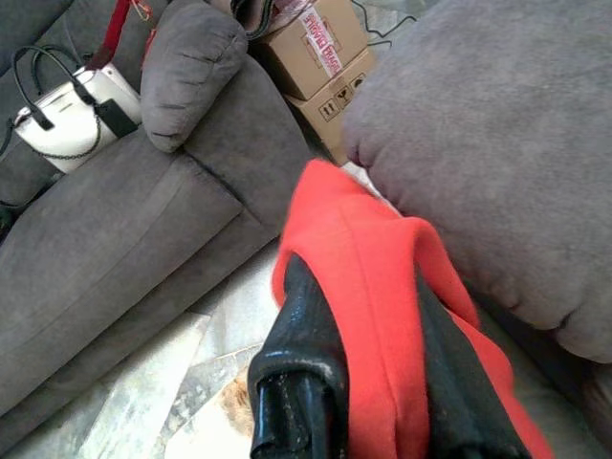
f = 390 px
Depth check: which is nearer the camera, the point at 127,305 or the point at 544,300? Answer: point at 544,300
Does the point at 122,87 appear closer to the camera than the point at 197,116 in this picture? Reply YES or NO. Answer: NO
distance from camera to the point at 353,16? I need it in centimetres. Leave out the unit. Answer: 91.2
